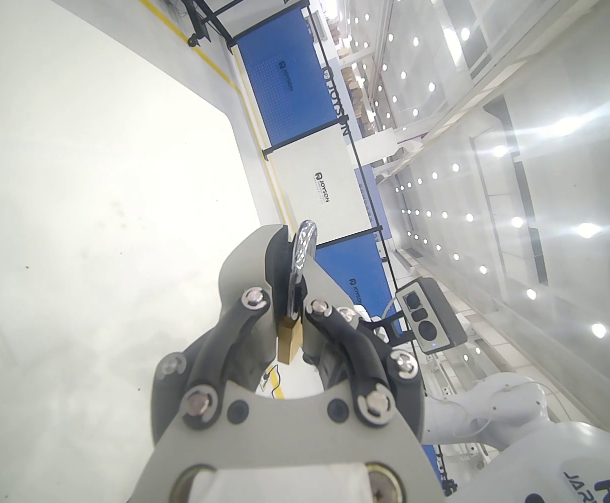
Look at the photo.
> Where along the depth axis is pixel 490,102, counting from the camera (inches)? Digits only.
152.3
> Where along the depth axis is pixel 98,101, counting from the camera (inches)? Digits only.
11.5
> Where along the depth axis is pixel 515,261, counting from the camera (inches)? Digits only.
174.2
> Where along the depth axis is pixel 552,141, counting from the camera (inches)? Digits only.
118.0
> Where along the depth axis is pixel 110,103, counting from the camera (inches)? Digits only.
12.3
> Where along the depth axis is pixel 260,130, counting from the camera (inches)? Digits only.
120.5
